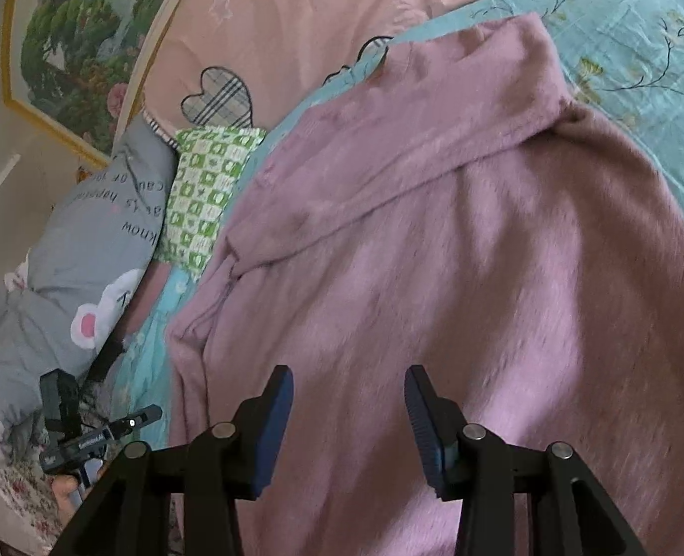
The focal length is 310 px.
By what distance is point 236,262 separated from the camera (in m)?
0.39

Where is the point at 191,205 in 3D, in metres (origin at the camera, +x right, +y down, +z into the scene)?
(-0.345, -0.170, 0.634)

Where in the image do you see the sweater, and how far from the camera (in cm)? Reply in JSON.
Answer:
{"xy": [451, 289], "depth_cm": 17.1}

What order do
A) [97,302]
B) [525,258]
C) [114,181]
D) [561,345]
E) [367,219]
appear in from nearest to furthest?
[561,345]
[525,258]
[367,219]
[97,302]
[114,181]

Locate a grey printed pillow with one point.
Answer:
(76, 274)

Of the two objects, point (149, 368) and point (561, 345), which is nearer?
point (561, 345)

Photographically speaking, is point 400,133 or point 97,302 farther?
point 97,302

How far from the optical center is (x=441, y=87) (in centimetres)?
25.2

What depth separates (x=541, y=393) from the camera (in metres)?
0.10

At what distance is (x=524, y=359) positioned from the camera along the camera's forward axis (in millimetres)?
114

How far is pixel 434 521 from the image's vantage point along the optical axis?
99 millimetres

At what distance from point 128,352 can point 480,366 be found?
0.72 meters

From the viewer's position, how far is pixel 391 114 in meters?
0.29

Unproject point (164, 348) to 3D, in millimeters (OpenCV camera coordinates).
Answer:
(-378, 145, 562)

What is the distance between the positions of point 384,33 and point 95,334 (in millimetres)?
768

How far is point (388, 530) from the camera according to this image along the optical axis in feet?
0.35

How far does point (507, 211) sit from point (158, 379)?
0.62 meters

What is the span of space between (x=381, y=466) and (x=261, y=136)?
0.67 meters

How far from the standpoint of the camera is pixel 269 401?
0.09 m
